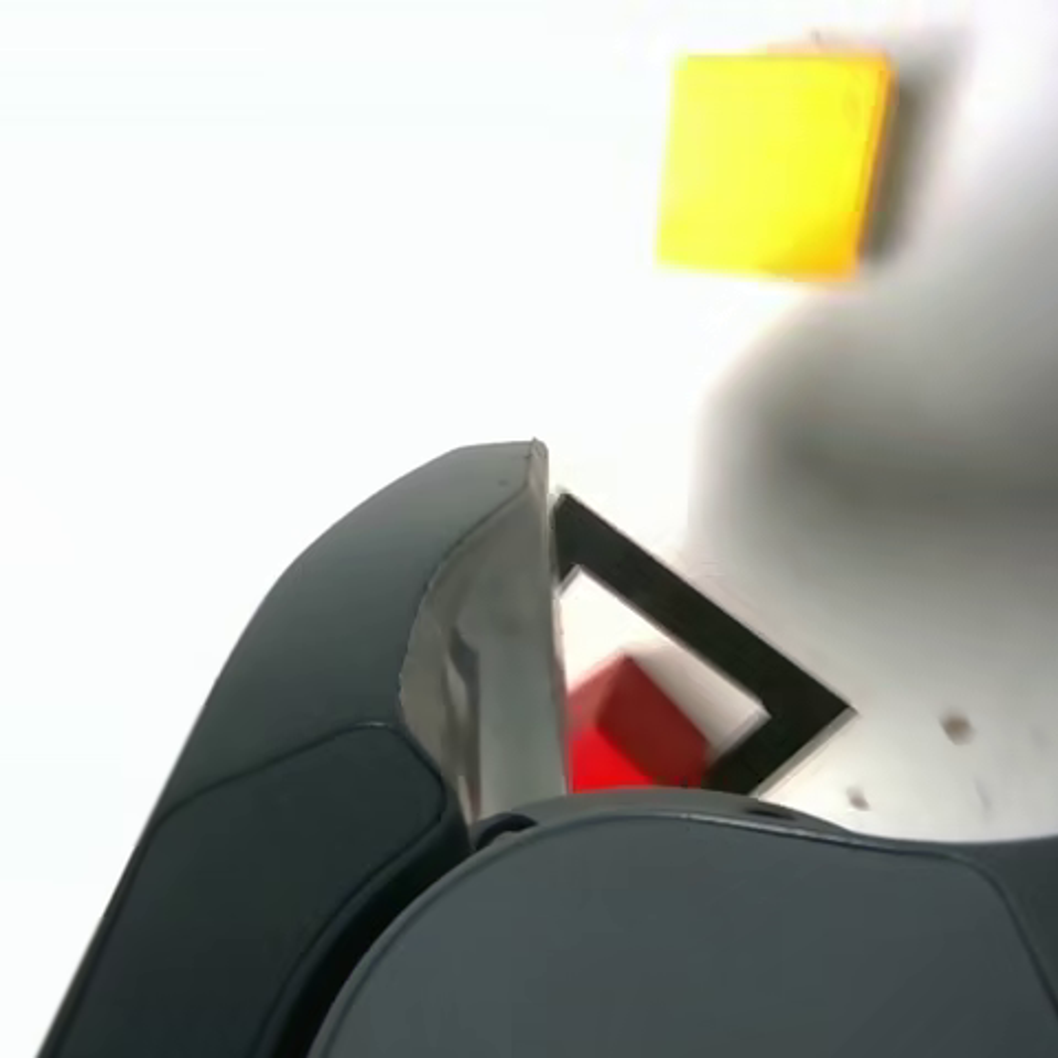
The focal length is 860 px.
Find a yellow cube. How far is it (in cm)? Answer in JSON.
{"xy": [776, 164], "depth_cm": 16.6}
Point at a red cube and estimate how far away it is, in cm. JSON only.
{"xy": [616, 728], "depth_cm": 23.6}
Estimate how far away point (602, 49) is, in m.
0.200
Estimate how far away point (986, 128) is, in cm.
18.5
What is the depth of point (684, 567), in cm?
24.7
